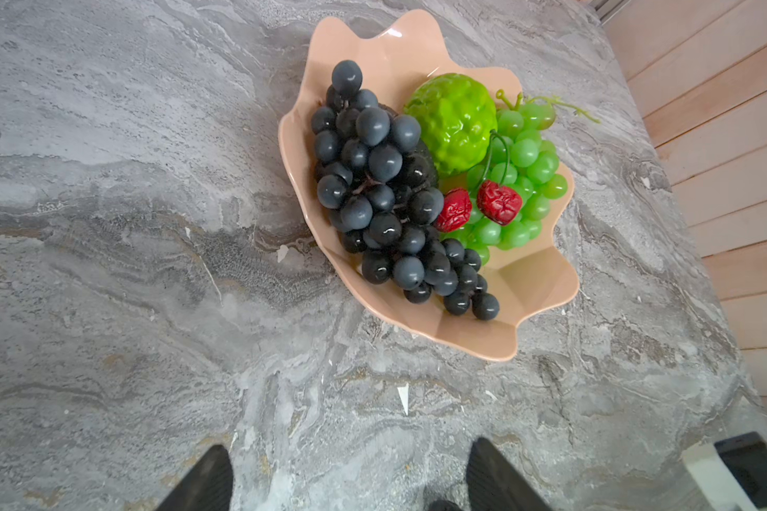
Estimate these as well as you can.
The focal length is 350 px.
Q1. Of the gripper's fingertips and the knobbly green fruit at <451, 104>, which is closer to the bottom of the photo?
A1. The gripper's fingertips are nearer the bottom of the photo than the knobbly green fruit at <451, 104>.

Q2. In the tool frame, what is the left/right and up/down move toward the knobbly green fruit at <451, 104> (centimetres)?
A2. The in-plane displacement from the gripper axis to the knobbly green fruit at <451, 104> amounts to 7.7 cm to the right and 6.7 cm up.

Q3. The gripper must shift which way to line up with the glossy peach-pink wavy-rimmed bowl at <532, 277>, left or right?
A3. The glossy peach-pink wavy-rimmed bowl at <532, 277>? right.

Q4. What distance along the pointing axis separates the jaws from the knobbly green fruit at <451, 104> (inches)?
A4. 8.3 in or so.

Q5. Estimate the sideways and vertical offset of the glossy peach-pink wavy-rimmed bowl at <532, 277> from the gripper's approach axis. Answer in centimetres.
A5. Shift 14.8 cm to the right and 5.0 cm down.

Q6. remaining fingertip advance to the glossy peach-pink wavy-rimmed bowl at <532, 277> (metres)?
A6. I'd say 0.181 m.

